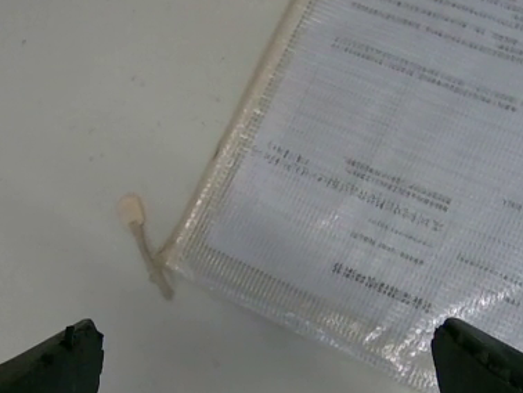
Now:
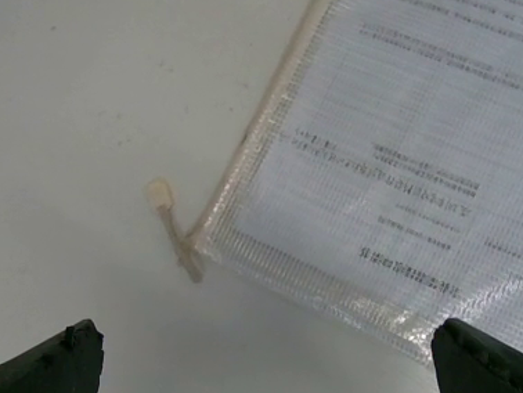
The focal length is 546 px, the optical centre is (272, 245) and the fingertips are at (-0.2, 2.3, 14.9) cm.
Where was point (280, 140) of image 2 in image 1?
[252, 155]
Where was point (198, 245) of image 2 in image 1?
[170, 261]
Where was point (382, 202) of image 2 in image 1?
[354, 217]
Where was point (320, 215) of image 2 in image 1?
[292, 230]
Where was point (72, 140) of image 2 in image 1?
[44, 154]
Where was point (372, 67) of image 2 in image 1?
[344, 81]
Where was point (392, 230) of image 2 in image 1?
[364, 245]
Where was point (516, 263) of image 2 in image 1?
[488, 278]
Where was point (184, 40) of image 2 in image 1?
[156, 54]
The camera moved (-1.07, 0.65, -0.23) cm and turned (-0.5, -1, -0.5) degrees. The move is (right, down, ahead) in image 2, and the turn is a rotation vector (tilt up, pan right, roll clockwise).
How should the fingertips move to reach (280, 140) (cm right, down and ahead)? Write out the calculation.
In image 1: (252, 155)
Lens distortion: small
With the camera's turn undone = (252, 155) rotated by (0.5, 1, 0.5) degrees = (262, 150)
Parallax in x = 262 - 280 = -18 px
Pixels from centre = 262 - 272 = -10 px
Depth = (focal length * move right - pixels from centre * move ahead) / parallax = (546 * (-1.07) - (-10) * (-0.23)) / (-18) = (-584.22 - 2.3) / (-18) = -586.52 / (-18) = 32.6 cm
Right of the camera = (x - centre x) * depth / focal length = (280 - 272) * 32.6 / 546 = 0.5 cm
Down from the camera = (y - centre y) * depth / focal length = (140 - 245) * 32.6 / 546 = -6.3 cm
Offset = (right, down, depth) - fingertips = (0.5, -6.3, 32.6) - (-0.2, 2.3, 14.9) = (0.7, -8.6, 17.7) cm
Would closing now pinch that exact spot? no
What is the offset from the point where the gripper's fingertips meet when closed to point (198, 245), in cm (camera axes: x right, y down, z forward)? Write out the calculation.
In image 1: (170, 261)
Lens distortion: small
With the camera's turn undone = (170, 261) rotated by (0.5, 1, 0.5) degrees = (180, 255)
Parallax in x = 180 - 198 = -18 px
Pixels from centre = 180 - 272 = -92 px
Depth = (focal length * move right - pixels from centre * move ahead) / parallax = (546 * (-1.07) - (-92) * (-0.23)) / (-18) = (-584.22 - 21.16) / (-18) = -605.38 / (-18) = 33.6 cm
Right of the camera = (x - centre x) * depth / focal length = (198 - 272) * 33.6 / 546 = -4.6 cm
Down from the camera = (y - centre y) * depth / focal length = (245 - 245) * 33.6 / 546 = 0.0 cm
Offset = (right, down, depth) - fingertips = (-4.6, 0.0, 33.6) - (-0.2, 2.3, 14.9) = (-4.4, -2.3, 18.7) cm
Would closing now pinch that exact spot? no
